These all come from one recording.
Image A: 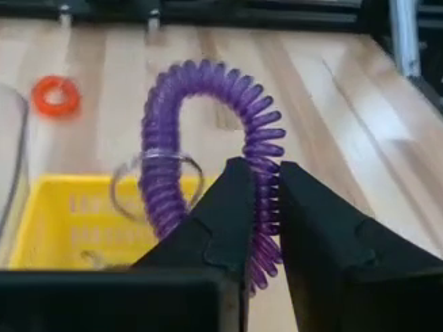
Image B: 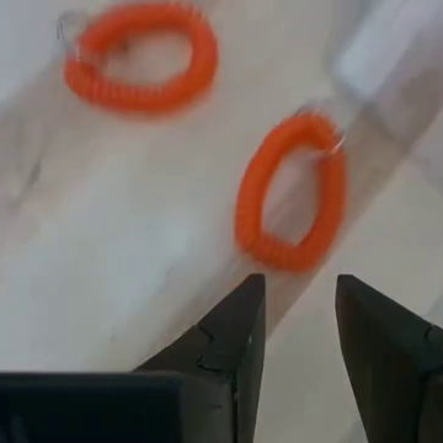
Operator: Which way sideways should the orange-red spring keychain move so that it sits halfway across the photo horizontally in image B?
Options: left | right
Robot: left
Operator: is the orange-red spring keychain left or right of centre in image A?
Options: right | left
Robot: left
